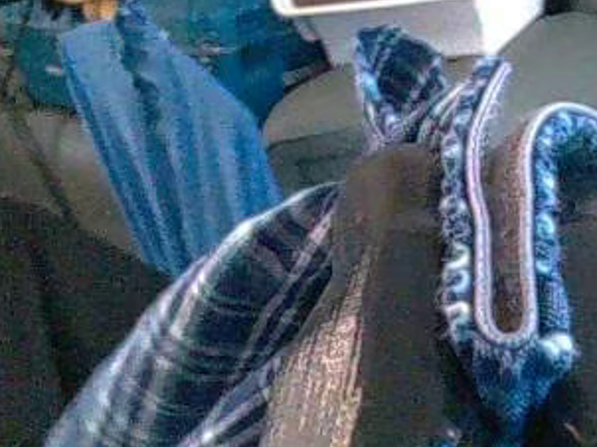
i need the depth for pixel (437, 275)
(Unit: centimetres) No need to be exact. About 7 cm from the camera.
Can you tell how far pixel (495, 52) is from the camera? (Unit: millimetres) Close to 1105 mm.
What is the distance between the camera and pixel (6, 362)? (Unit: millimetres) 763 mm, roughly.
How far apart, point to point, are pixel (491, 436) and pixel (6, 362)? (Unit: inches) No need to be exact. About 30 in.
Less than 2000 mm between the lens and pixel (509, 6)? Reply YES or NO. YES.
